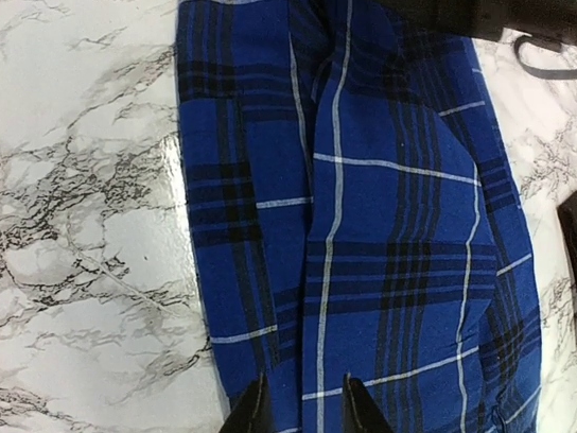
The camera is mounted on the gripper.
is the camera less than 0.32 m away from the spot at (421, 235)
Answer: Yes
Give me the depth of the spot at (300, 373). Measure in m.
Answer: 0.177 m from the camera.
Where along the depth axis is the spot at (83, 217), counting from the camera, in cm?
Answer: The camera is 16.3 cm from the spot at (83, 217).
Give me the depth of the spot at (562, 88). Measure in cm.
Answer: Somewhere near 34.7 cm.
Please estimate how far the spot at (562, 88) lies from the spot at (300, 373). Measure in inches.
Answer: Estimated: 18.0 in.
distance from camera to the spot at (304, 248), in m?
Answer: About 0.181 m.
